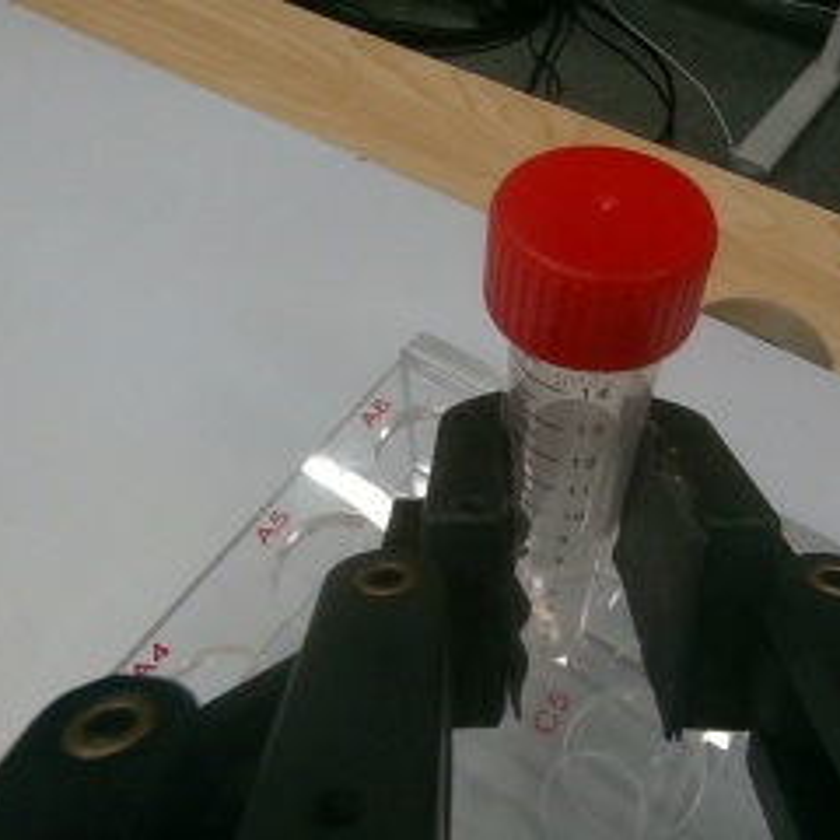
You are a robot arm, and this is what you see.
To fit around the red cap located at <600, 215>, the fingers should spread 1.7cm.
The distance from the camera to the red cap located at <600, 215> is 5.8cm.
